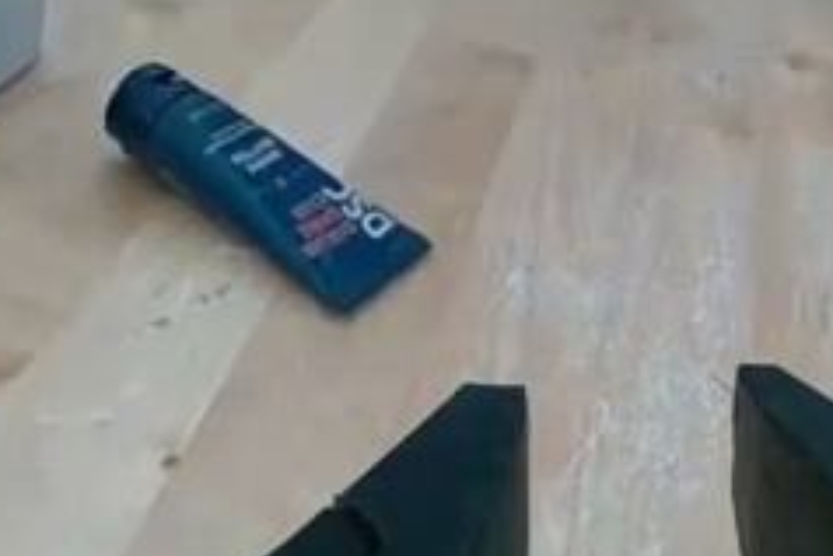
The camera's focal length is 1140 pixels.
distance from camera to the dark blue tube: 329 mm
